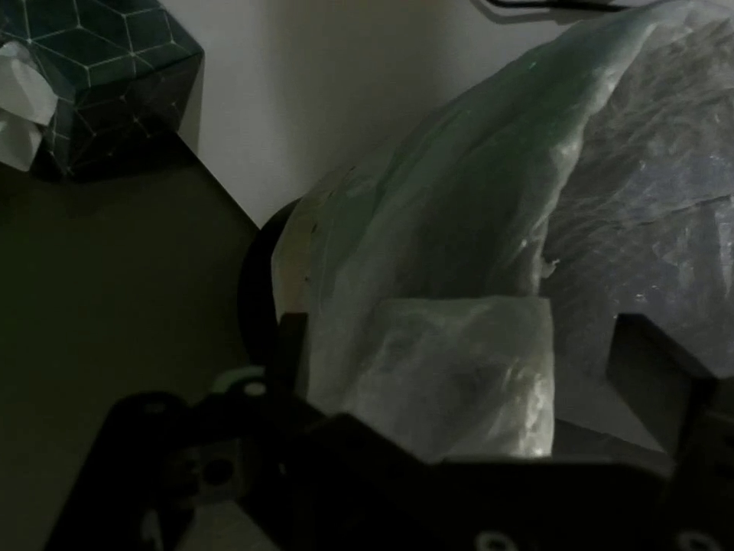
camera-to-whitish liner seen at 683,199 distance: 13.4 inches
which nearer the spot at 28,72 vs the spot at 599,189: the spot at 599,189
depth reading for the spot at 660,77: 11.0 inches
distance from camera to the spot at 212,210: 23.3 inches
